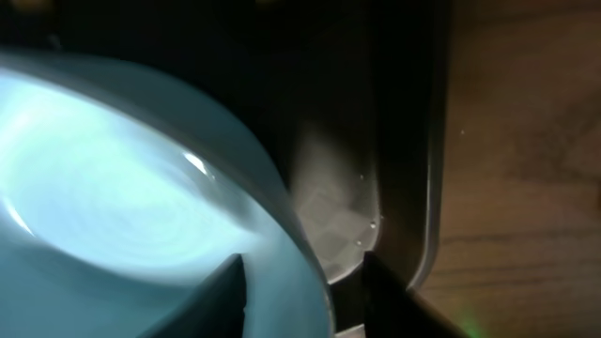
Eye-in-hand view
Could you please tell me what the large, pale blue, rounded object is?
It looks like a bowl.
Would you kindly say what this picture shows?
It is a blurry close-up from a gripper's camera of a light blue bowl and a dark, raised-edge object on a brown wooden surface.
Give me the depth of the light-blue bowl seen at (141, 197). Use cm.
Looks like 10 cm.
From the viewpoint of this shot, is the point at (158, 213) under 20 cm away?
Yep
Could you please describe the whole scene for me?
A pale blue, rounded bowl with a shiny rim fills the left side of the view, next to a dark tray-like object with a raised edge. A brown wooden surface is visible on the right. Dark, blurry gripper tips show at the bottom, and there is a small green glow near the lower right.
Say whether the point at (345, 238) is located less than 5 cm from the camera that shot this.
Nope
